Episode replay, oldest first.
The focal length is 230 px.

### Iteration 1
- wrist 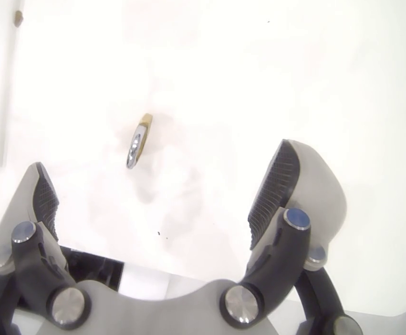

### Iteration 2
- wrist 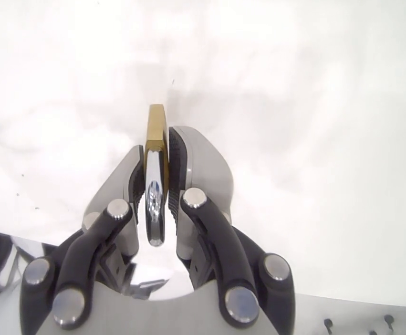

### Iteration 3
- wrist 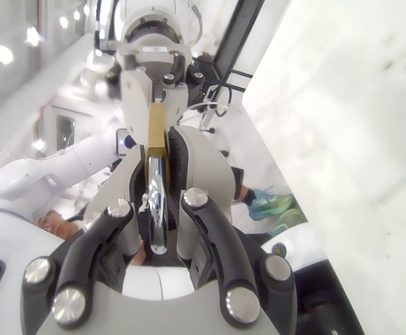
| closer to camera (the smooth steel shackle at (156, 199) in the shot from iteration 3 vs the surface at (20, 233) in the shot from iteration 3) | smooth steel shackle at (156, 199) in the shot from iteration 3 |
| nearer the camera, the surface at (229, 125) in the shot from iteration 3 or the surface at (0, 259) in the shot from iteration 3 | surface at (0, 259) in the shot from iteration 3 |
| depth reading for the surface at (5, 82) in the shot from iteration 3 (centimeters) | 326.0 |
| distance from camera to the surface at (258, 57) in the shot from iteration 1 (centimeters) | 21.4 |
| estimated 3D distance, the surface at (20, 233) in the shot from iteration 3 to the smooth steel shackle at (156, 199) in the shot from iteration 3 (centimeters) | 37.7 |
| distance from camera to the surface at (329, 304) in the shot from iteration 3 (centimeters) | 67.0 |
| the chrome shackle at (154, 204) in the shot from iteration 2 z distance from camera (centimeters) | 10.0 |
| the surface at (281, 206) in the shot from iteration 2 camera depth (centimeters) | 19.5 |
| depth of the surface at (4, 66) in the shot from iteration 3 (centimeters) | 315.1 |
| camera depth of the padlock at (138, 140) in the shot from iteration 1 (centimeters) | 20.2 |
